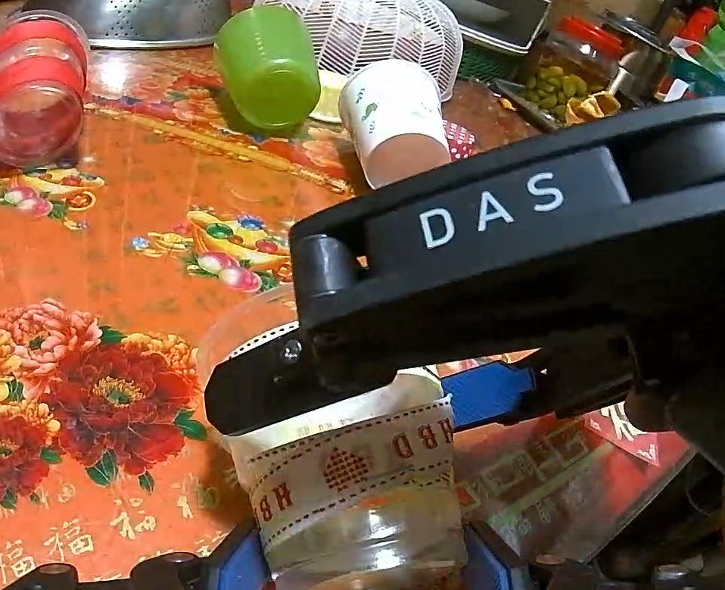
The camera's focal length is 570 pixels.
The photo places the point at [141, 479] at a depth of 167mm.
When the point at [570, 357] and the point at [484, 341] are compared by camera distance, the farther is the point at [570, 357].
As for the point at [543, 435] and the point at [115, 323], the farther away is the point at [543, 435].
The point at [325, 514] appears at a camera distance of 122mm.
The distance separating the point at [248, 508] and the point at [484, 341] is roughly 122mm.
